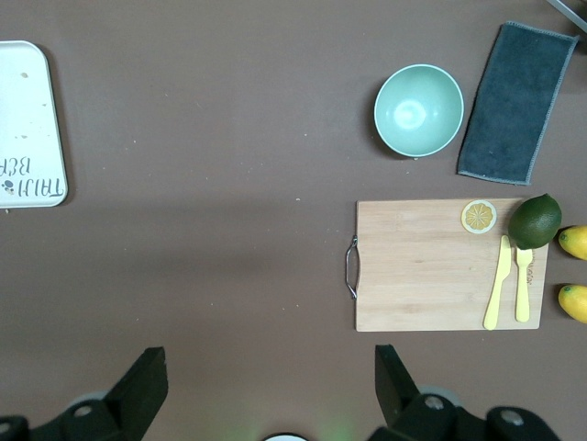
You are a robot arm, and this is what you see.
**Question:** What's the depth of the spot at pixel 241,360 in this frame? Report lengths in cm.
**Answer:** Roughly 66.6cm.

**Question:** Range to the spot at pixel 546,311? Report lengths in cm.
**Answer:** 63.7cm, roughly.

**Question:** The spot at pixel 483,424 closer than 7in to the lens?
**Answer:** Yes.

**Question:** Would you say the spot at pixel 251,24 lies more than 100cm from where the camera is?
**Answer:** No.

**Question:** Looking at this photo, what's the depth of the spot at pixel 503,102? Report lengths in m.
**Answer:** 0.567m.

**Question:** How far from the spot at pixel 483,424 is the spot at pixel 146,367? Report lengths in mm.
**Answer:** About 113mm.

